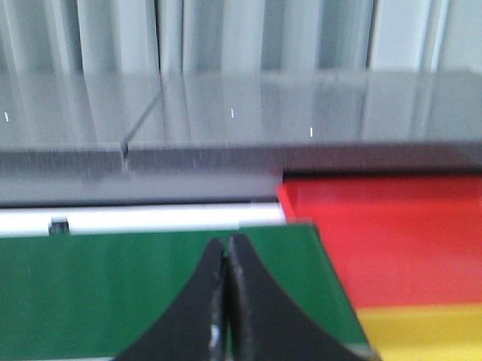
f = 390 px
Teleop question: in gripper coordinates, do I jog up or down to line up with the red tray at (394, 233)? Down
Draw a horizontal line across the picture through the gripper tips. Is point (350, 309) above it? No
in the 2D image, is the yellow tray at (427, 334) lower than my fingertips Yes
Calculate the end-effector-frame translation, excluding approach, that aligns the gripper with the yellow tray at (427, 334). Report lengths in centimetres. Right by 16.7 cm; down by 18.3 cm
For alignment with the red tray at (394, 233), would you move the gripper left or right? Right
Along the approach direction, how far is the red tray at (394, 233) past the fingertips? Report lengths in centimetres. 33.9 cm
